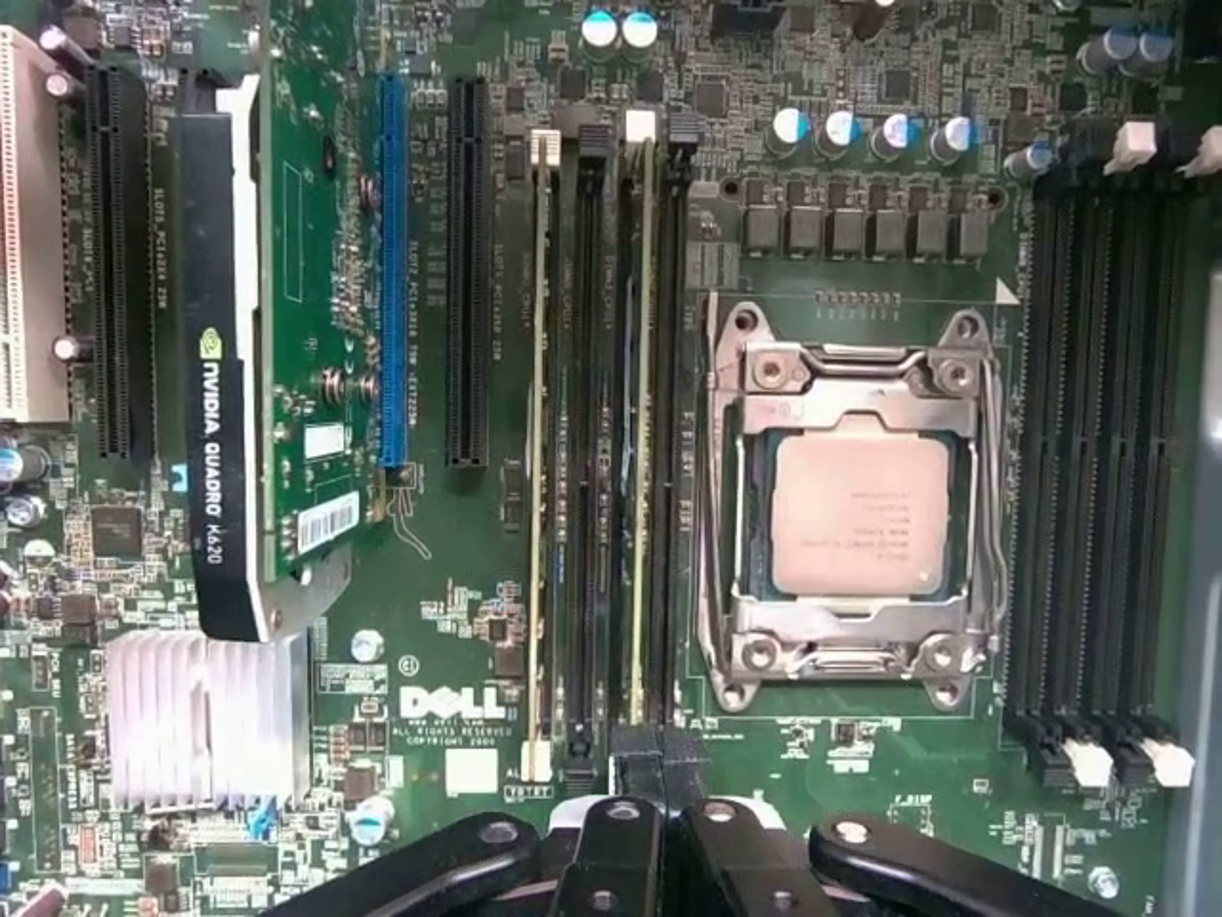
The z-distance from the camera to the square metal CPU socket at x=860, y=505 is 0.185 metres.
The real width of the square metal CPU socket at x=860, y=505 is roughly 0.044 metres.
